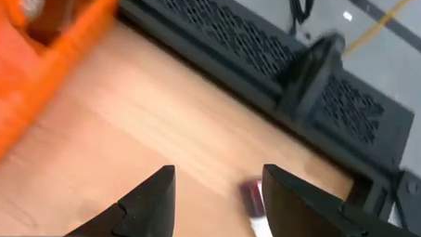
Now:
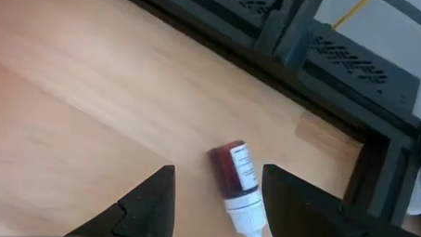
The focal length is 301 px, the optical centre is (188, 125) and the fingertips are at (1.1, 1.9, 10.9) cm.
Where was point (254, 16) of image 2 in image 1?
[277, 86]
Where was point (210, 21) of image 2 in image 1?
[247, 89]
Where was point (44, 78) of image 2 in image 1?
[124, 124]
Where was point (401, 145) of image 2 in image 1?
[382, 185]
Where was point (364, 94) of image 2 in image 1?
[357, 146]
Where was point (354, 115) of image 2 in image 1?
[348, 160]
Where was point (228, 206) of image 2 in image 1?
[253, 224]
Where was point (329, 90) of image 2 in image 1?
[331, 142]
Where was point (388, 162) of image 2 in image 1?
[370, 197]
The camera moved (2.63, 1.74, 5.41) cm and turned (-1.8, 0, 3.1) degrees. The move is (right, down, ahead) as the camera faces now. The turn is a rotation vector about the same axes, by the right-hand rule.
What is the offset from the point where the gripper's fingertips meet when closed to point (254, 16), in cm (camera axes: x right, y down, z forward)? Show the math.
Match in image 1: (277, 86)
Lens distortion: small
Without the rotation = (277, 86) rotated by (1.8, 0, -3.1) degrees = (275, 72)
Parallax in y = 72 - 16 = 56 px
Pixels from centre = 72 - 125 = -53 px
Depth = (focal length * move down - pixels from centre * move ahead) / parallax = (301 * 1.74 - (-53) * 5.41) / 56 = (523.74 - (-286.73)) / 56 = 810.47 / 56 = 14.5 cm
Right of the camera = (x - centre x) * depth / focal length = (254 - 188) * 14.5 / 301 = 3.2 cm
Down from the camera = (y - centre y) * depth / focal length = (16 - 125) * 14.5 / 301 = -5.3 cm
Offset = (right, down, depth) - fingertips = (3.2, -5.3, 14.5) - (1.1, 1.9, 10.9) = (2.1, -7.2, 3.6) cm
Is that point where the fingertips would close? no
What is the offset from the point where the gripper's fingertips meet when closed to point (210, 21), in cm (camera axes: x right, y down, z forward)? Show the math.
Match in image 1: (247, 89)
Lens distortion: small
Without the rotation = (247, 89) rotated by (1.8, 0, -3.1) degrees = (245, 76)
Parallax in y = 76 - 21 = 55 px
Pixels from centre = 76 - 125 = -49 px
Depth = (focal length * move down - pixels from centre * move ahead) / parallax = (301 * 1.74 - (-49) * 5.41) / 55 = (523.74 - (-265.09)) / 55 = 788.83 / 55 = 14.3 cm
Right of the camera = (x - centre x) * depth / focal length = (210 - 188) * 14.3 / 301 = 1.0 cm
Down from the camera = (y - centre y) * depth / focal length = (21 - 125) * 14.3 / 301 = -4.9 cm
Offset = (right, down, depth) - fingertips = (1.0, -4.9, 14.3) - (1.1, 1.9, 10.9) = (-0.1, -6.8, 3.4) cm
Is that point where the fingertips would close? no
